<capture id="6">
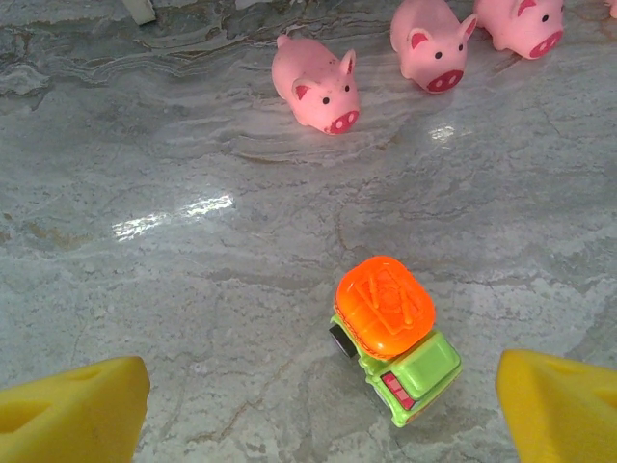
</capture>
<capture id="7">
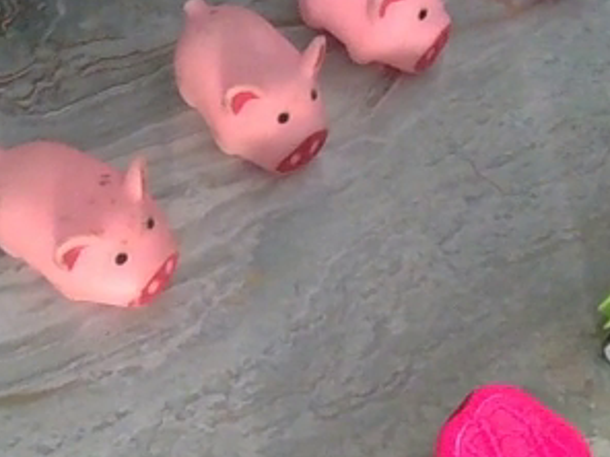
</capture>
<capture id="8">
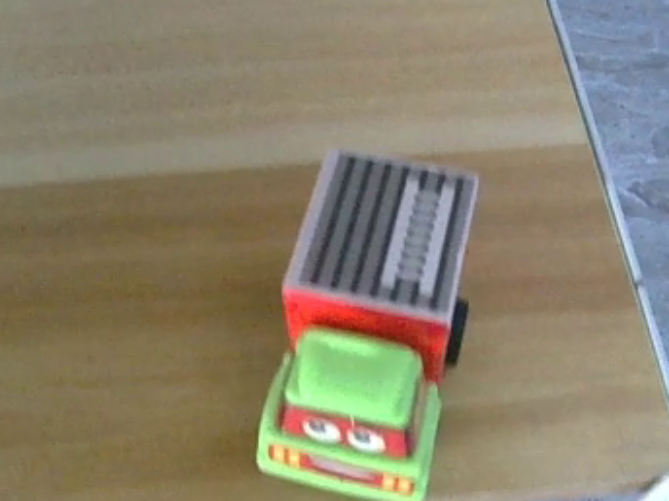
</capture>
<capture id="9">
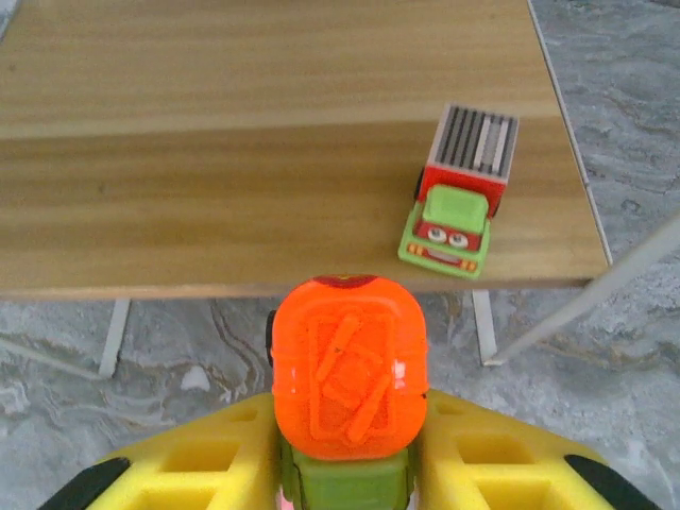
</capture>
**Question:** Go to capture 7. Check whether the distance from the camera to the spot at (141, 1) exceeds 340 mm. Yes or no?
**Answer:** No

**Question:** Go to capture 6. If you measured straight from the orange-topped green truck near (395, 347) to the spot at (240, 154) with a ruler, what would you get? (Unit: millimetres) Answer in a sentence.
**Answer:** The orange-topped green truck near (395, 347) and the spot at (240, 154) are 115 mm apart.

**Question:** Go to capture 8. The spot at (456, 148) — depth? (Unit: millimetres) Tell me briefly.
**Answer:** The spot at (456, 148) is at a depth of 175 mm.

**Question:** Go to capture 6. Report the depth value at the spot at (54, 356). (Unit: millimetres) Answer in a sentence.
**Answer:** The spot at (54, 356) lies at roughly 149 mm from the camera.

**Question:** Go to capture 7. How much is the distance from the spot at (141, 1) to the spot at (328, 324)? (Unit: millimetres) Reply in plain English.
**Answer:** Straight-line distance, the spot at (141, 1) to the spot at (328, 324): 116 mm.

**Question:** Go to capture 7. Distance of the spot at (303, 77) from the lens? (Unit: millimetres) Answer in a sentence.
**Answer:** Seen from the camera, the spot at (303, 77) lies at a depth of 209 mm.

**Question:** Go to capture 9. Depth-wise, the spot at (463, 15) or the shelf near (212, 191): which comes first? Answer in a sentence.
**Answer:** Of the spot at (463, 15) and the shelf near (212, 191), the lower depth value goes to the shelf near (212, 191).

